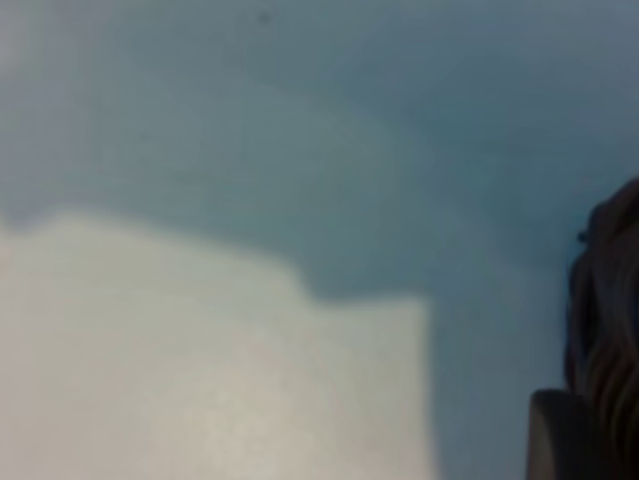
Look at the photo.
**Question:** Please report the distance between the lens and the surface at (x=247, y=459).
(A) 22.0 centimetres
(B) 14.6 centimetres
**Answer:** (B) 14.6 centimetres

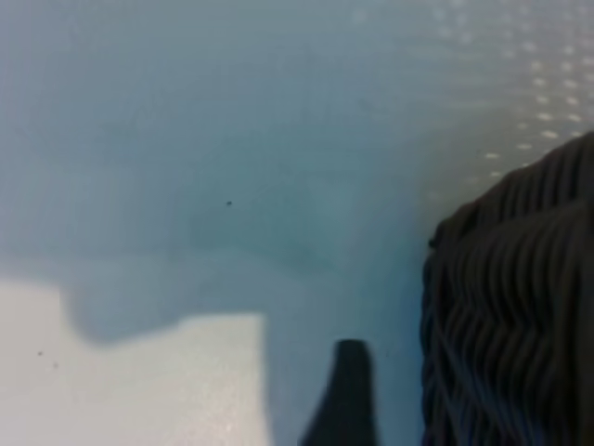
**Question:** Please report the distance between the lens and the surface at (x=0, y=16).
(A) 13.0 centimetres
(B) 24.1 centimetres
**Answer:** (A) 13.0 centimetres

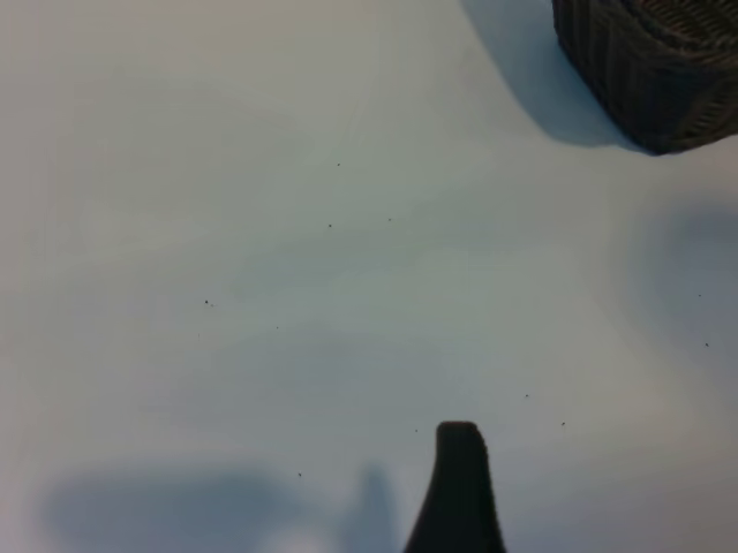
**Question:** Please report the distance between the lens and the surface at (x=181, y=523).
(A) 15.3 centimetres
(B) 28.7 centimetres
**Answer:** (B) 28.7 centimetres

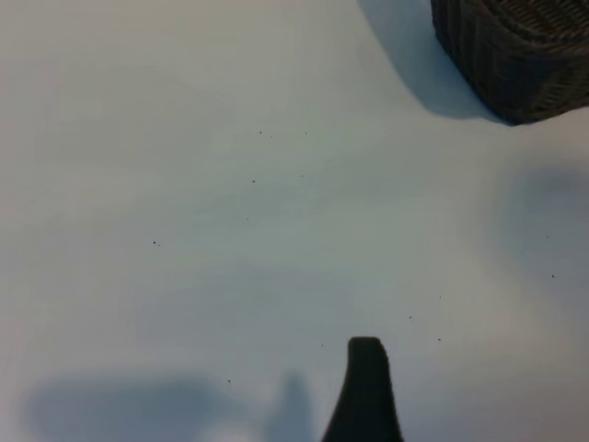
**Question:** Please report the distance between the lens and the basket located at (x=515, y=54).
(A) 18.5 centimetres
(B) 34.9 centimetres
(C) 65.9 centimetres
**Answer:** (B) 34.9 centimetres

